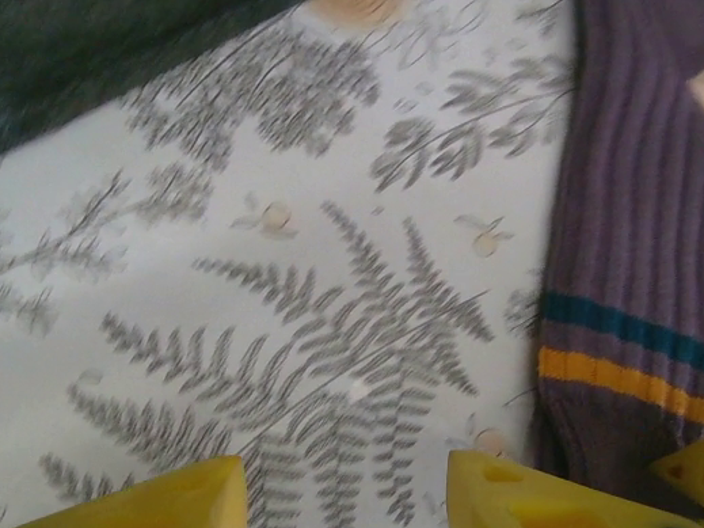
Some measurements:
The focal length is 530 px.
Input: How much distance separates the camera from the spot at pixel (533,208)?
Output: about 19.5 cm
Input: camera distance: the spot at pixel (369,430) less than the spot at pixel (31,369)? (yes/no)
Output: no
Input: From the camera, how far is the spot at pixel (270,34)?
Output: about 17.1 cm
Input: Could you tell me how far apart the spot at pixel (14,508) and the spot at pixel (533,208) really are?
Output: about 18.3 cm
Input: From this vantage point, how far off is the spot at pixel (624,255)?
Output: about 19.2 cm
Input: What is the true 3D distance from the spot at pixel (31,369) to the spot at pixel (270,34)?
Output: about 12.2 cm
Input: the depth at the spot at pixel (7,91)?
Output: about 13.4 cm
